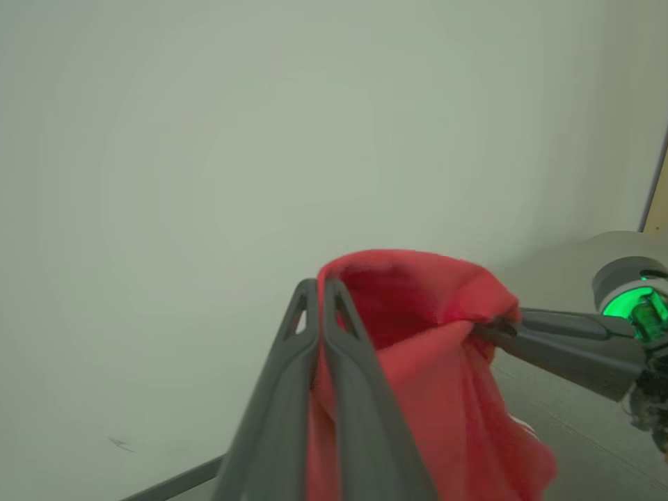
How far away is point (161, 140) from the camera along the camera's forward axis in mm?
432

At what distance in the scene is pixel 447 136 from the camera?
70.7 centimetres

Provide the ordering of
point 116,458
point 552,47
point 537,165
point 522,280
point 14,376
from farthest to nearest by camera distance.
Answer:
1. point 537,165
2. point 552,47
3. point 522,280
4. point 116,458
5. point 14,376

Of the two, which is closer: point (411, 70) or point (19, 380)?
point (19, 380)

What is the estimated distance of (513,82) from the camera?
759mm

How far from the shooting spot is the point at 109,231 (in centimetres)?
43.4

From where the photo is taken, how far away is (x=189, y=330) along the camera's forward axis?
1.759ft

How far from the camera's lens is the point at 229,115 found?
46.6 centimetres

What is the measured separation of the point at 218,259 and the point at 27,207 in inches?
9.56

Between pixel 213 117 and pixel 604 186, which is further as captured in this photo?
pixel 604 186

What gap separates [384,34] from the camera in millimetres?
546

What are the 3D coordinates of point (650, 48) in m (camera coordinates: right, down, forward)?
(0.907, -0.578, 0.917)

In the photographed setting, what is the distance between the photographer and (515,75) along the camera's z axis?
2.475 feet

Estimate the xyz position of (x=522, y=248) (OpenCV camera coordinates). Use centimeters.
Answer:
(56.1, -0.4, 101.1)

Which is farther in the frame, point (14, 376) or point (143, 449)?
point (143, 449)

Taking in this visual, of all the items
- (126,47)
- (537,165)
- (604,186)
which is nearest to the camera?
(126,47)

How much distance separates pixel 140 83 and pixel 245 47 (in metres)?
0.146

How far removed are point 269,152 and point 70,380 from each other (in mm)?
435

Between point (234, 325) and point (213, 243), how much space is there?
15.3 cm

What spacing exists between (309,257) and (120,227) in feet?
0.989

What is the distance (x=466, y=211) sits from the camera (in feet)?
2.673

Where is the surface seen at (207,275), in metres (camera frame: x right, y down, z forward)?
(-0.197, 0.040, 0.525)

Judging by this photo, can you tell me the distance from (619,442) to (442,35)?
664mm
